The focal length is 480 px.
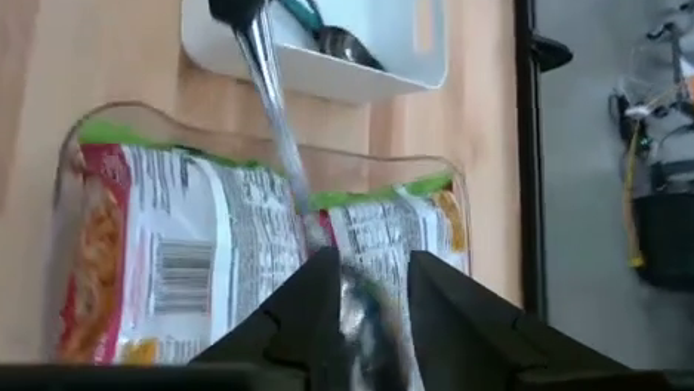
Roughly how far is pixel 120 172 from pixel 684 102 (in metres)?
3.78

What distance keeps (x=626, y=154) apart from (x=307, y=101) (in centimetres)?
304.2

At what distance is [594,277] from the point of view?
2.53 meters

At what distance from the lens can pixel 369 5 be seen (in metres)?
0.45

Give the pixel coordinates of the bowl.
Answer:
(361, 333)

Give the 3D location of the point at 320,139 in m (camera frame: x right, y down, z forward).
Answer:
(-0.023, -0.046, 0.401)

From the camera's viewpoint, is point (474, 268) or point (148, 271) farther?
point (474, 268)

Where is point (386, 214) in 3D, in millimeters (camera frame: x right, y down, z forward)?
(22, 10, 266)

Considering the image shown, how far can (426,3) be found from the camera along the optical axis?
40.5 centimetres

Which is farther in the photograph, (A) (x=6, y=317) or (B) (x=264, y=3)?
(A) (x=6, y=317)

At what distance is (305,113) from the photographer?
0.40m

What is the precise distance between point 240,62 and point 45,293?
0.613ft

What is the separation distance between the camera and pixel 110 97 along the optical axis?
304mm

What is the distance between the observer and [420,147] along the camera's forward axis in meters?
0.47

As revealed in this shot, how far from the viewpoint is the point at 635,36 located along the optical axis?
3232mm

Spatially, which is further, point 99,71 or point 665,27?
point 665,27

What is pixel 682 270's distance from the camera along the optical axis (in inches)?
104.85

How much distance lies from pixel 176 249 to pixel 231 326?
0.128ft
